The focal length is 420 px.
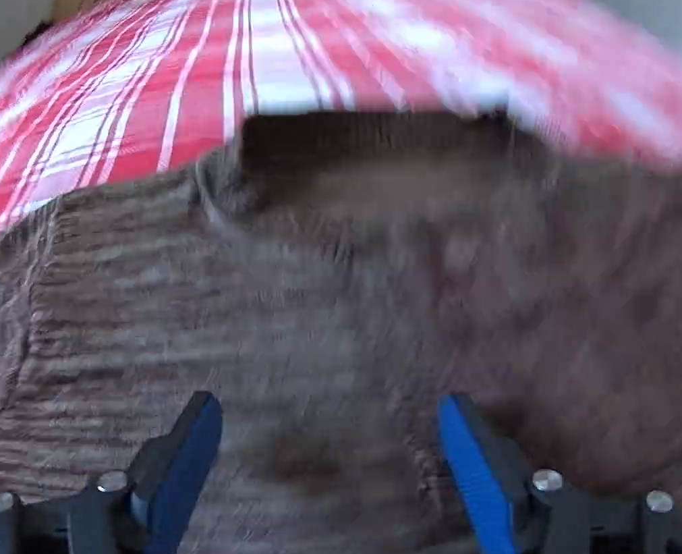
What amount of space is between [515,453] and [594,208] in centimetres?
14.3

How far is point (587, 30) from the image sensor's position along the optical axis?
1.566 feet

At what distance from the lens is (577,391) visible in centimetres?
11.5

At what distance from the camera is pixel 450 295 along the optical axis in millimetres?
144

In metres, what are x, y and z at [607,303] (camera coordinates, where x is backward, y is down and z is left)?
(-0.136, 0.009, -0.104)

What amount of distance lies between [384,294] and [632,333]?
0.321 feet

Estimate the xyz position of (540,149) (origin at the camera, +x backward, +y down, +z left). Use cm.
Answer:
(-19.8, -7.0, -10.8)

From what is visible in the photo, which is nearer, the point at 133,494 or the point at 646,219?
the point at 133,494

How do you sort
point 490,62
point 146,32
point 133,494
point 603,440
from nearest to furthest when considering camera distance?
point 133,494, point 603,440, point 490,62, point 146,32

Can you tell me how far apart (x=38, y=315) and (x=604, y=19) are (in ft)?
3.137

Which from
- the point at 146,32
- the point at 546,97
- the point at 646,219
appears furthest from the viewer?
the point at 146,32

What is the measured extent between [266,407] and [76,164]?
22.8 centimetres

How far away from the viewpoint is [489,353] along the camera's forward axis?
0.129m

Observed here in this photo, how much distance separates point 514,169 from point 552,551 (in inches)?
7.20

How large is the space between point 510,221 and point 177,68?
333mm

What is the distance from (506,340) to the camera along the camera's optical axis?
0.131 m

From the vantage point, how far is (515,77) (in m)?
0.299

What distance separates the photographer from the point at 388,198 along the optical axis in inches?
7.27

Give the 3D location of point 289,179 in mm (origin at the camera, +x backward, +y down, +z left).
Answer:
(-195, -47, 25)

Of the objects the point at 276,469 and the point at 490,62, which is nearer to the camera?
the point at 276,469

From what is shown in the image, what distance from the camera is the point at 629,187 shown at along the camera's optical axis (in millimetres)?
181

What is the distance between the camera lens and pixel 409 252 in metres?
0.160

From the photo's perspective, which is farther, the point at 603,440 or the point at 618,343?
the point at 618,343
